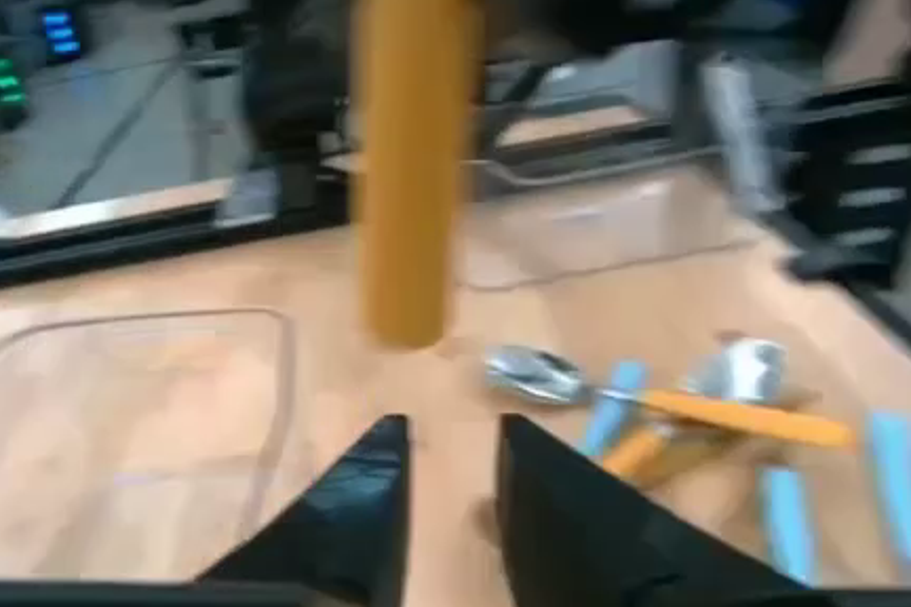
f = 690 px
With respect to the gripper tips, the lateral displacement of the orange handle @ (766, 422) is eighteen centimetres to the right.
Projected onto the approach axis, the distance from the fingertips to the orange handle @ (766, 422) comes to twenty-two centimetres.
